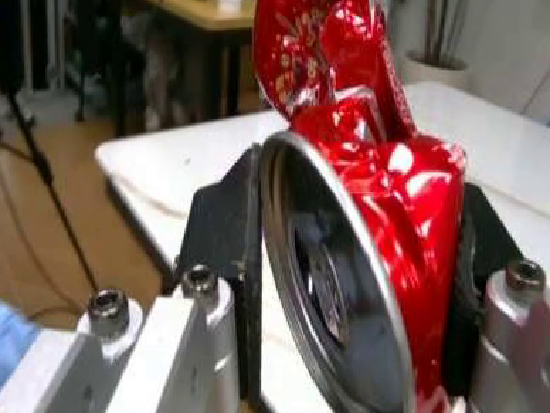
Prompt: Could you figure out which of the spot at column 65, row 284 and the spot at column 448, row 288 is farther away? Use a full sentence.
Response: Checking the spot at column 65, row 284 against the spot at column 448, row 288, the farther from the camera turns out to be the spot at column 65, row 284.

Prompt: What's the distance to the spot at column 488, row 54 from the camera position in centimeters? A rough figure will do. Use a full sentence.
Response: In camera coordinates, the spot at column 488, row 54 has a depth of 258 cm.

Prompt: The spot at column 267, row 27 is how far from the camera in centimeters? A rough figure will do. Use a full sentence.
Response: In camera coordinates, the spot at column 267, row 27 has a depth of 13 cm.

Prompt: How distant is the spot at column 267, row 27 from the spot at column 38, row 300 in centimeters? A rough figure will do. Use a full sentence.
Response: The spot at column 38, row 300 and the spot at column 267, row 27 are 173 cm apart.

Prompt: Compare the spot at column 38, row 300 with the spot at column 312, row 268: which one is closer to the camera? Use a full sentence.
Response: Checking the spot at column 38, row 300 against the spot at column 312, row 268, the one with less depth is the spot at column 312, row 268.

